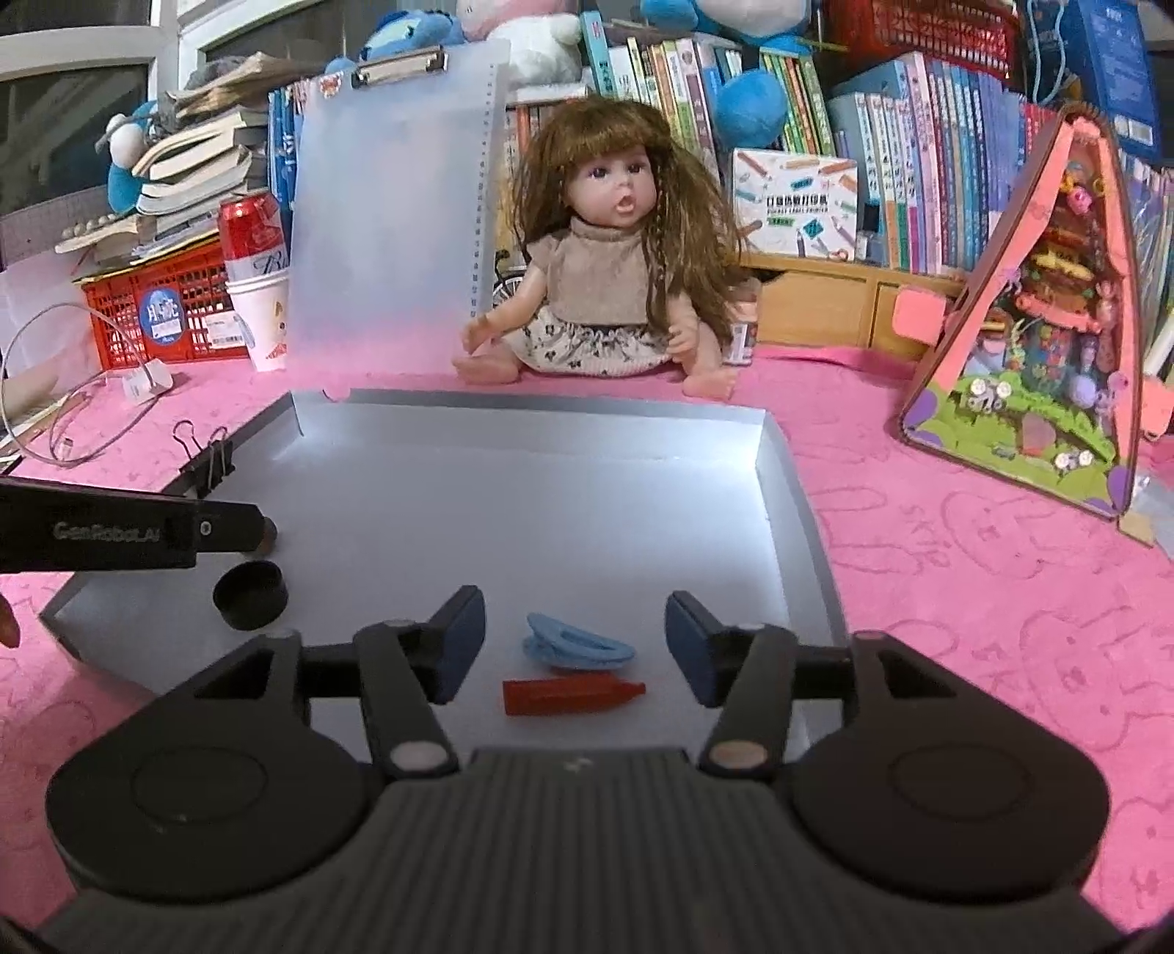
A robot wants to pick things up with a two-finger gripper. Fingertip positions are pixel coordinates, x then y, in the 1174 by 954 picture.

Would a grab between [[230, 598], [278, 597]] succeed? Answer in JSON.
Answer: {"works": false, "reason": "too_narrow"}

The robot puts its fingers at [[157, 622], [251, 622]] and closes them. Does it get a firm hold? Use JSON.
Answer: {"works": false, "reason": "finger_hits_object"}

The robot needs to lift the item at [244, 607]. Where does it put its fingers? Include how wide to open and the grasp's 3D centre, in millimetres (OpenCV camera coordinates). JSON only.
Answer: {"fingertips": [[200, 626], [306, 572]], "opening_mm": 56, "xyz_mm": [-141, 57, 200]}

